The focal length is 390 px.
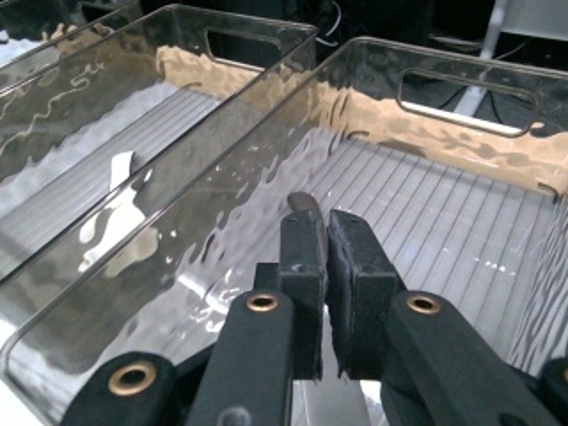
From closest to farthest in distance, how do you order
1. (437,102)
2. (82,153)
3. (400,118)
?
(400,118) → (82,153) → (437,102)

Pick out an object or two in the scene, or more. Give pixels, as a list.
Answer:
- thin utensil [304,203]

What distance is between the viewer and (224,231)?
214 mm

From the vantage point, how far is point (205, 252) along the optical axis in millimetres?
206

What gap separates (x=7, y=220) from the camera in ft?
0.92

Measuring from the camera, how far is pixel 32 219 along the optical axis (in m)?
0.28

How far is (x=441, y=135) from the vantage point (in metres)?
0.27

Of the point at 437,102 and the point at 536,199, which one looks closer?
the point at 536,199

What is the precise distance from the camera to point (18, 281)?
150mm

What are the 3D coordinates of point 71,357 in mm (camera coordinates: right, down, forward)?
(-85, 58, 153)

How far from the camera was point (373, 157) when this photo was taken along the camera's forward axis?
0.951 feet

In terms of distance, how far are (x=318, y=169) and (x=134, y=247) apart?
0.16 meters

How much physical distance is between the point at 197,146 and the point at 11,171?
196 mm

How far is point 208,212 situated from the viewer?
0.20 meters

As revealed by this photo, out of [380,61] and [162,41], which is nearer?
[380,61]

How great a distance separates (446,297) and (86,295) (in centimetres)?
17.5

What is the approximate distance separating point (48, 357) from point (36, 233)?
158 millimetres

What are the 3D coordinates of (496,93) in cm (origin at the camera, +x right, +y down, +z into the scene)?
(83.4, -47.2, 151.2)
